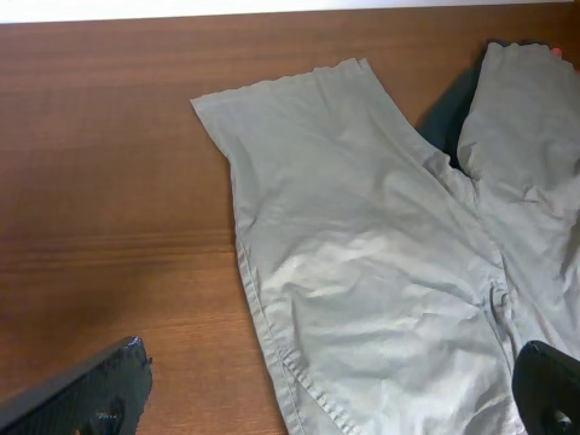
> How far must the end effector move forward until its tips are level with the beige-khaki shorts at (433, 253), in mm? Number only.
273
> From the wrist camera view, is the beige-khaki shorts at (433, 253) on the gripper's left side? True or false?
False
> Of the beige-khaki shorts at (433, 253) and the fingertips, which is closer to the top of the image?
The beige-khaki shorts at (433, 253)
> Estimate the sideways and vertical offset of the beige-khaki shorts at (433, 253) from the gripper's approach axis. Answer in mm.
101 to the right; 127 down
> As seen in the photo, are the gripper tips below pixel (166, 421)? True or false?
False
